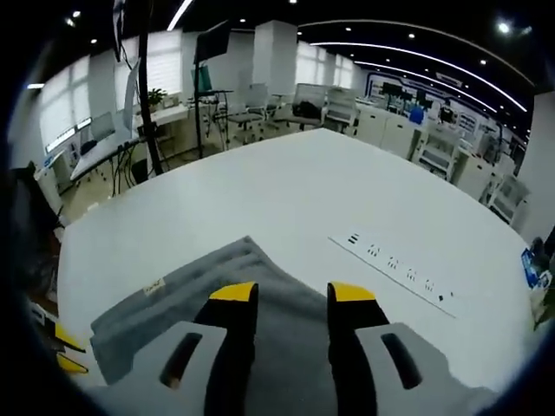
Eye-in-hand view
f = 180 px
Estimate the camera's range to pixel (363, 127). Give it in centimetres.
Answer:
approximately 226.0 cm
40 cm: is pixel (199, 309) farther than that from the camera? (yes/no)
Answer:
no
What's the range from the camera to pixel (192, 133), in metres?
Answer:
approximately 2.436 m
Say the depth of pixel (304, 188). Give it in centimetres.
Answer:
approximately 41.9 cm
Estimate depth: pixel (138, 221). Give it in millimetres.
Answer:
approximately 291 mm
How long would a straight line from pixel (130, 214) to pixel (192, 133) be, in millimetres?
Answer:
approximately 2648 mm
